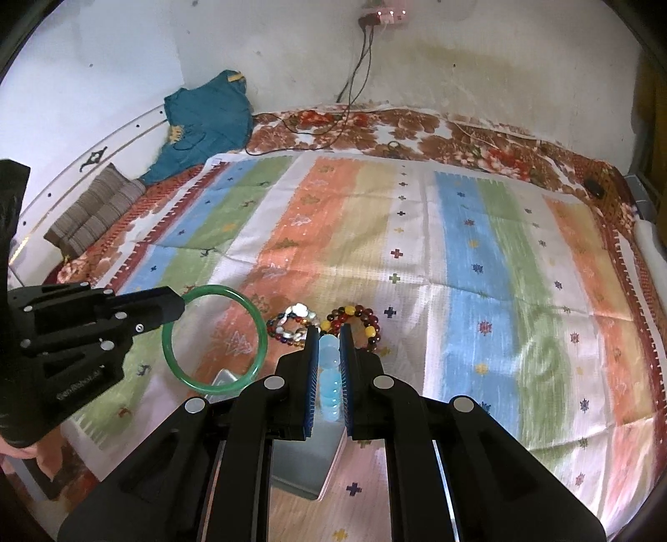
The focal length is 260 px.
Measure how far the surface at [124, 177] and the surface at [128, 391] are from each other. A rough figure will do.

Around 0.82m.

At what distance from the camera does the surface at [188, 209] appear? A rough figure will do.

Around 0.57m.

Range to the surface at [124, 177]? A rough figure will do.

The camera is 0.67m from the surface at [124, 177].

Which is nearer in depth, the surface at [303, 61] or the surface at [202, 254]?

Closer: the surface at [202, 254]

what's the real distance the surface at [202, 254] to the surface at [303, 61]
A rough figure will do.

They're about 0.84m apart.

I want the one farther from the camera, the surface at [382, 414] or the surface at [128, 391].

The surface at [128, 391], it's more distant.

